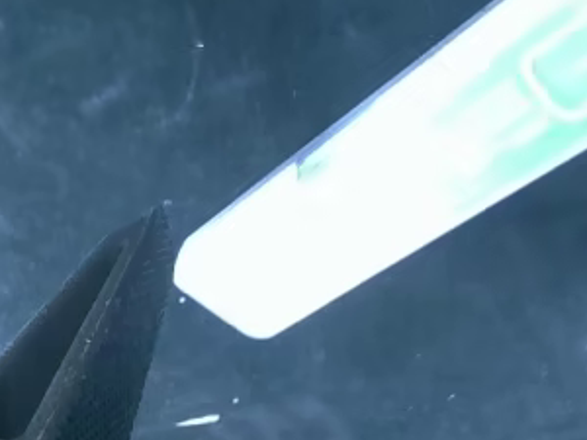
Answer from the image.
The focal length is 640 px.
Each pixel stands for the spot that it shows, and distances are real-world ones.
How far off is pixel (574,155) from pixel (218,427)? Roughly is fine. Around 16cm
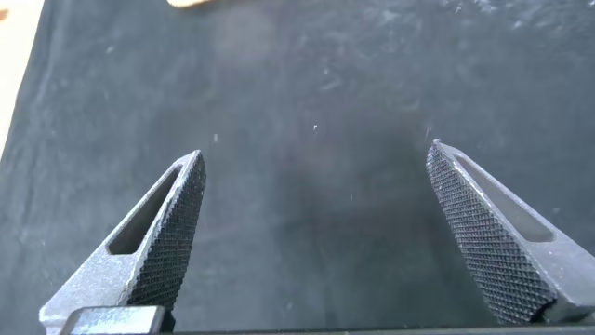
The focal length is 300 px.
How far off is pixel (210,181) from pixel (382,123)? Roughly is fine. Around 15cm
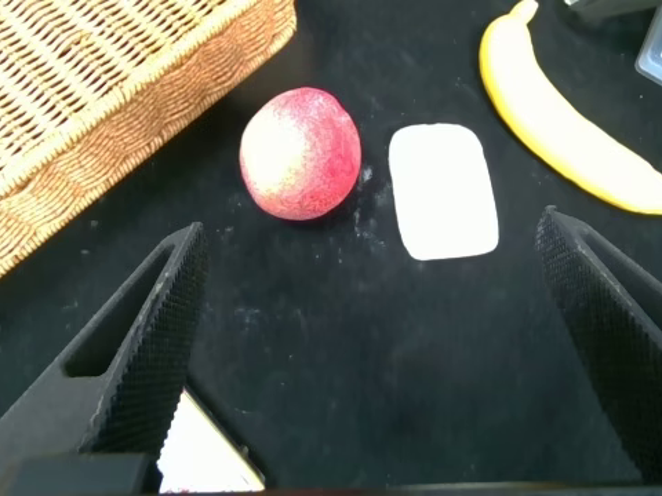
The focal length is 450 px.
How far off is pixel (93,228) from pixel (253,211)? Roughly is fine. Around 9cm
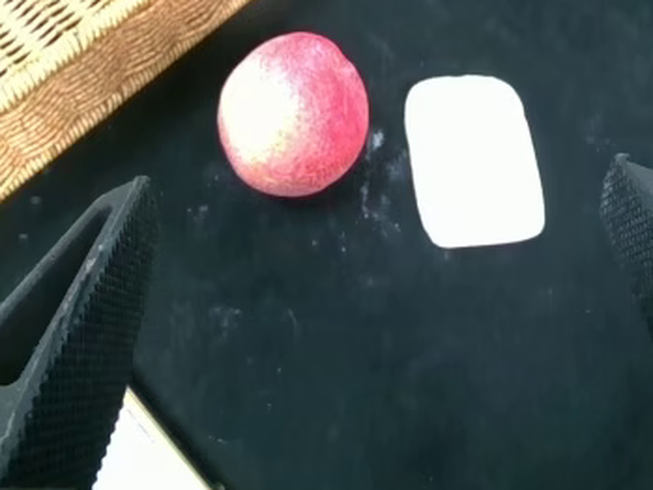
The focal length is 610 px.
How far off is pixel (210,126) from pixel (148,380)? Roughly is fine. Around 13cm
